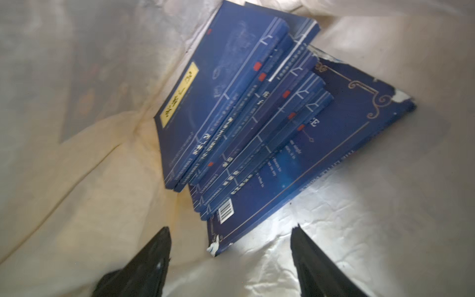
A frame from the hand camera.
- Assuming the bigger ornate-bordered book at x=342, y=144 and the yellow label at x=180, y=94 were identical in real size, which would cover more pixels, the bigger ornate-bordered book at x=342, y=144 or the yellow label at x=180, y=94? Return JSON.
- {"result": "the bigger ornate-bordered book"}
- After mirroring the image top-to-bottom, on which side of the gripper, right or left, would the yellow label at x=180, y=94 sit? Return JSON.
- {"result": "left"}
- When painting this scene from back to front, would the yellow label at x=180, y=94 be painted after the bigger ornate-bordered book at x=342, y=144? Return JSON.
- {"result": "no"}
- To wedge a folded napkin into the gap between the yellow label at x=180, y=94 and the bigger ornate-bordered book at x=342, y=144, which side of the bigger ornate-bordered book at x=342, y=144 should it go against, from the camera's view: left or right? Return JSON.
- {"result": "left"}
- Would the bigger ornate-bordered book at x=342, y=144 be cut away before the middle if you cropped the photo bit by bit from its left side? Return JSON.
- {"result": "no"}
